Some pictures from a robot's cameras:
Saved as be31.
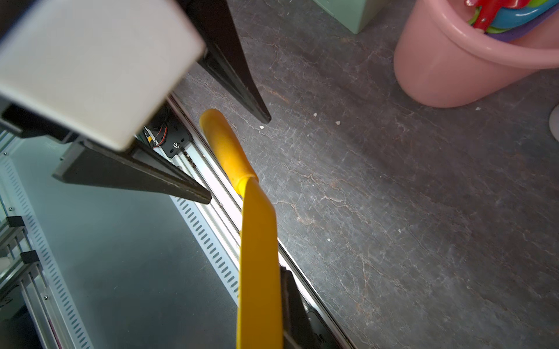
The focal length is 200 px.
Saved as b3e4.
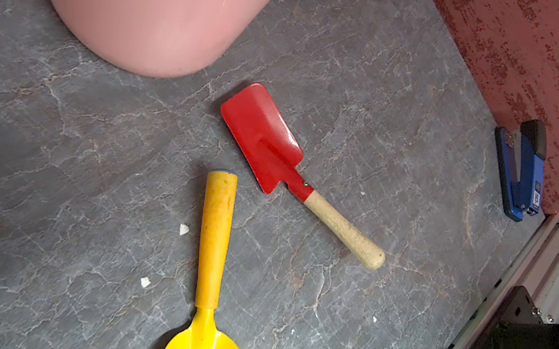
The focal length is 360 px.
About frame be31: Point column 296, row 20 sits 44 cm from the camera.
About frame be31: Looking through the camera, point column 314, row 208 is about 39 cm away.
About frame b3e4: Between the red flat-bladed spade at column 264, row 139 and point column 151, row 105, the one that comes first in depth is point column 151, row 105.
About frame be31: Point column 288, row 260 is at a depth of 38 cm.
